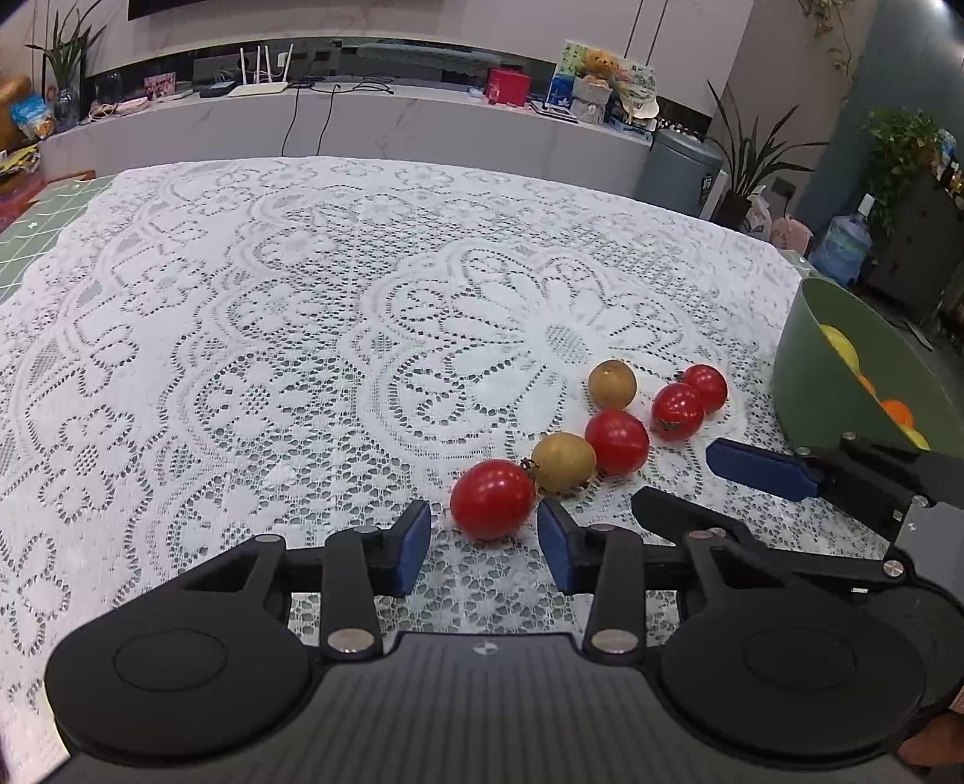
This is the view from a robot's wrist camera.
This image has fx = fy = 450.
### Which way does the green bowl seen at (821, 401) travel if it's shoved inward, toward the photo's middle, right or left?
Left.

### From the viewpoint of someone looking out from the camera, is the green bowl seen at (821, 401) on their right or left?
Right.

